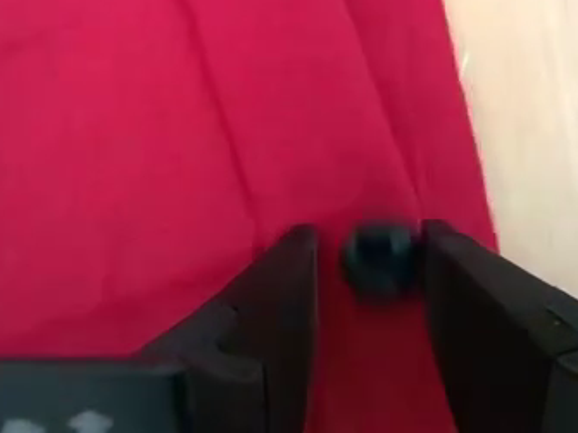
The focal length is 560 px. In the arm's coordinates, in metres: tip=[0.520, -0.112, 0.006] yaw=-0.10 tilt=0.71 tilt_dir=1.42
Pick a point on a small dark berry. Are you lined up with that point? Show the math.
Small dark berry: at (380, 256)
Where the gripper would land if it went straight down: (364, 246)
Gap right in the picture: about 0.002 m
Gap up in the picture: about -0.003 m
Picture right, in the arm's axes = (cos(yaw), sin(yaw)) = (cos(-0.10), sin(-0.10)) = (0.995, -0.100)
Picture up, in the arm's axes = (-sin(yaw), cos(yaw)) = (0.100, 0.995)
Move = gap right * picture right + gap up * picture up = 0.002 * (0.995, -0.100) + (-0.003) * (0.100, 0.995) = (0.002, -0.003) m
Goal = tip + move = (0.520, -0.112) + (0.002, -0.003) = (0.522, -0.115) m
Length of the move = sqrt(0.002^2 + (-0.003)^2) = 0.004 m
Lined up (within 0.02 m)? 0.004 < 0.02, so yes
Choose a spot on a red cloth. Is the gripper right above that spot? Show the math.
Red cloth: at (102, 59)
Where the gripper would land if it went straight down: (364, 246)
Gap right in the picture: about -0.054 m
Gap up in the picture: about 0.038 m
Picture right, in the arm's axes = (cos(yaw), sin(yaw)) = (cos(-0.10), sin(-0.10)) = (0.995, -0.100)
Picture up, in the arm's axes = (-sin(yaw), cos(yaw)) = (0.100, 0.995)
Move = gap right * picture right + gap up * picture up = -0.054 * (0.995, -0.100) + 0.038 * (0.100, 0.995) = (-0.050, 0.043) m
Goal = tip + move = (0.520, -0.112) + (-0.050, 0.043) = (0.470, -0.069) m
Length of the move = sqrt((-0.050)^2 + 0.043^2) = 0.066 m
Lined up (within 0.02 m)? 0.066 >= 0.02, so no
